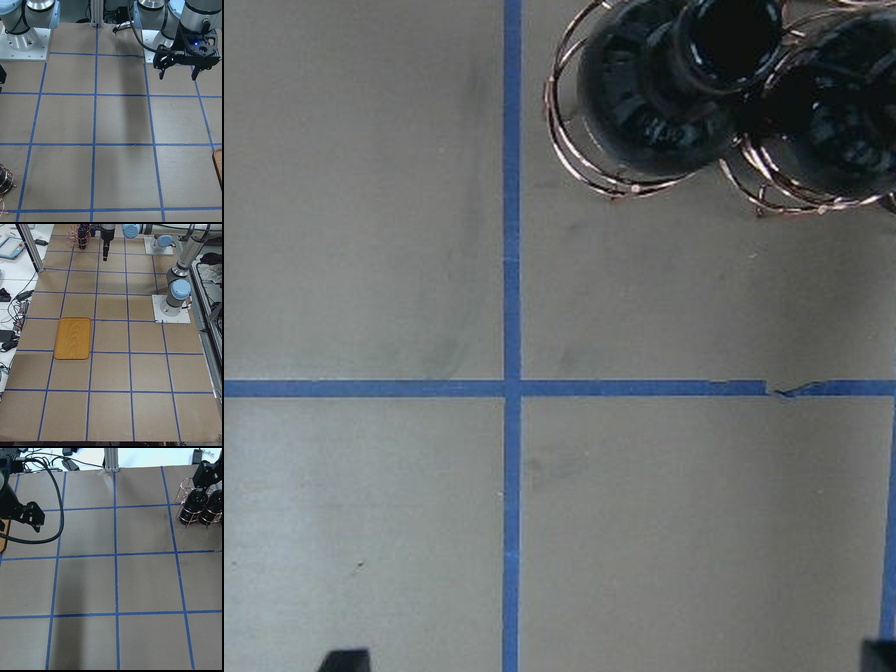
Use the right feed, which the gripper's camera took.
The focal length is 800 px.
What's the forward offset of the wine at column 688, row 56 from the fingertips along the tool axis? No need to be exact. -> Still 7 centimetres.
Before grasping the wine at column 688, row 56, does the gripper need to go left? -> no
